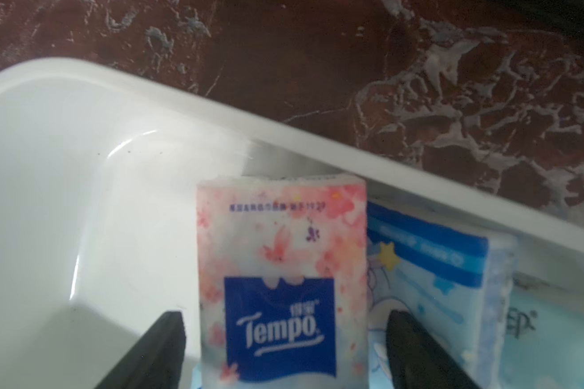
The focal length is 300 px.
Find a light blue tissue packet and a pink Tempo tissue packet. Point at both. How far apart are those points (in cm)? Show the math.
Light blue tissue packet: pixel (562, 325), depth ≈ 8.9 cm
Pink Tempo tissue packet: pixel (280, 232), depth ≈ 8.9 cm
Difference across the image ≈ 8.8 cm
Depth difference = 8.9 - 8.9 = 0.0 cm
Straight-line distance = √(difference across the image² + depth difference²) = √(8.8² + 0.0²) = 8.8 cm
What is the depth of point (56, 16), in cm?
16.2
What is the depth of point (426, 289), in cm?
9.0
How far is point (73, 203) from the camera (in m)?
0.150
